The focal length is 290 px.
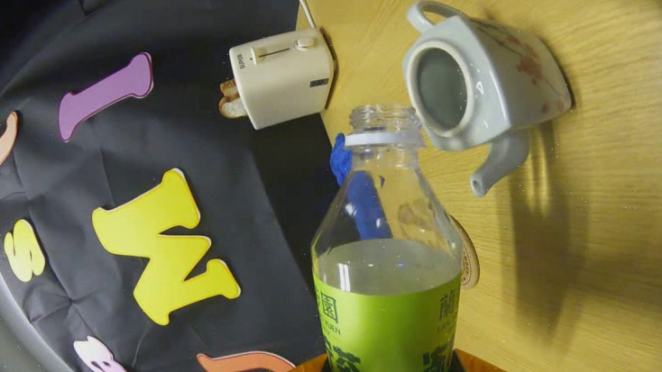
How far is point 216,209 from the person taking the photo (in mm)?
593

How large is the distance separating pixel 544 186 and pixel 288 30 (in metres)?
0.722

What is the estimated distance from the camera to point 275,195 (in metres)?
0.613

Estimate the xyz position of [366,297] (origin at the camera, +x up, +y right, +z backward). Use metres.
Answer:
(-0.040, 0.010, -0.083)

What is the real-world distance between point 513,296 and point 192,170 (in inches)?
24.85

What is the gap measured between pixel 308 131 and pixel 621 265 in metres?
0.622

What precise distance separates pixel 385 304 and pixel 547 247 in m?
0.137

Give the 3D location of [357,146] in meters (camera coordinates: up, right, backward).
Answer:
(0.017, 0.009, -0.105)

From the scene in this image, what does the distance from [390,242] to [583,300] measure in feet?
0.487

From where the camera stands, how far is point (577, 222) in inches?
4.60

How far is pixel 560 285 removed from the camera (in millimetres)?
133

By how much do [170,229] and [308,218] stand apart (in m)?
0.320

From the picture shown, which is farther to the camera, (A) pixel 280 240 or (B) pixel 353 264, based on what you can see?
(A) pixel 280 240

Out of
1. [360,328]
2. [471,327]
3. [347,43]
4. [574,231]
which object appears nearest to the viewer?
[360,328]

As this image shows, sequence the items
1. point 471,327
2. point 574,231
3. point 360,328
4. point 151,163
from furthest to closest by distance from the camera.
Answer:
point 151,163, point 471,327, point 574,231, point 360,328

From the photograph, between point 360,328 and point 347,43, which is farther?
point 347,43

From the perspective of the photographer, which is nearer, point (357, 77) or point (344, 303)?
point (344, 303)

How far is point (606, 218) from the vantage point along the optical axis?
96mm

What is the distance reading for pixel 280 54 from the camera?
1.334ft

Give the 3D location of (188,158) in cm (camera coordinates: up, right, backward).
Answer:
(8.2, -32.2, -59.3)

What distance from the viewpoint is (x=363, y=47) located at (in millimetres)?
336

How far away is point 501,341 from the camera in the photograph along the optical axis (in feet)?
0.684

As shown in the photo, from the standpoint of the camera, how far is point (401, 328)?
81 mm
